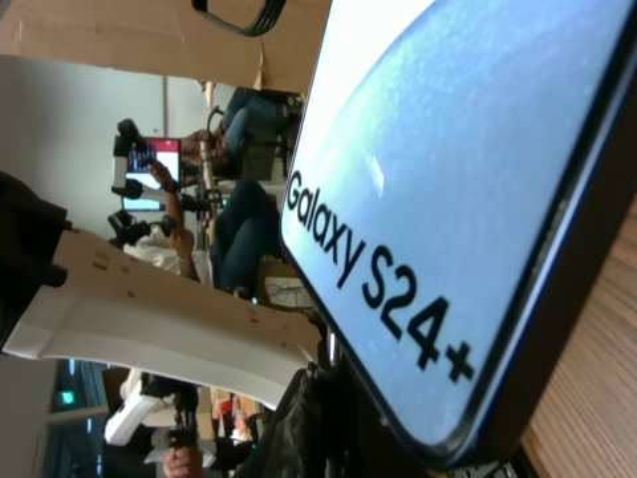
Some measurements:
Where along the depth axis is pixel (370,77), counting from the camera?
Approx. 6.6cm
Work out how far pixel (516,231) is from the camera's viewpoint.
Approx. 3.6cm
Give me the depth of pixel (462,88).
Approx. 4.5cm
